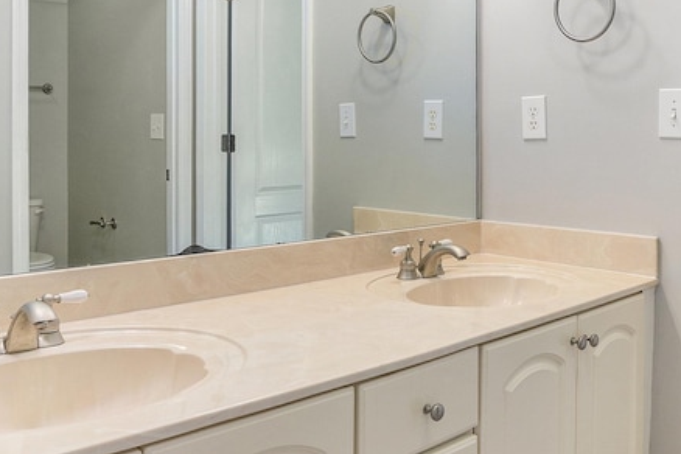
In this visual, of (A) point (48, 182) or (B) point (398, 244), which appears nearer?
(A) point (48, 182)

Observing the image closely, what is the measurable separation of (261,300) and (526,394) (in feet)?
1.91

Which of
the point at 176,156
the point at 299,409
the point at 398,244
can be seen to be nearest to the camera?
the point at 299,409

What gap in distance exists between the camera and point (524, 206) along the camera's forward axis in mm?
2077

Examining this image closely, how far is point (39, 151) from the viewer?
1324mm

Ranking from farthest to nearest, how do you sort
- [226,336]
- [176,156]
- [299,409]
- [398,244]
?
[398,244] → [176,156] → [226,336] → [299,409]

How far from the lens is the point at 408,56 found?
6.76ft

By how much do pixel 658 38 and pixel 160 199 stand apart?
128cm

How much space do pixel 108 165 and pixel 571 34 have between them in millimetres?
1271

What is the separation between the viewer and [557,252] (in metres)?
1.99

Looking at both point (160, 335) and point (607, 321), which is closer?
point (160, 335)

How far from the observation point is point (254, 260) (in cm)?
163

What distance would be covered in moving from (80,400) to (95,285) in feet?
0.90

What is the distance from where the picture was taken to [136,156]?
146 centimetres

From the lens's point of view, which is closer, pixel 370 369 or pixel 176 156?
pixel 370 369

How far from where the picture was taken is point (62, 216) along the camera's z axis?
4.45ft

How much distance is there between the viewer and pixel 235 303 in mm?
1494

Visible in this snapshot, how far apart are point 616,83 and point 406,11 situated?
0.63 meters

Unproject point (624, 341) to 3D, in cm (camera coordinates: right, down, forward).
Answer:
(68, 27, 168)

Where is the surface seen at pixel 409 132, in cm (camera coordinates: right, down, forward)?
(21, -28, 209)

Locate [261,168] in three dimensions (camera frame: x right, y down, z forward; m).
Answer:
(-0.19, -0.14, 1.71)

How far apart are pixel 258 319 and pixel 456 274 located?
28.1 inches

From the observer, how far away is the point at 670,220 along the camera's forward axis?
1757mm
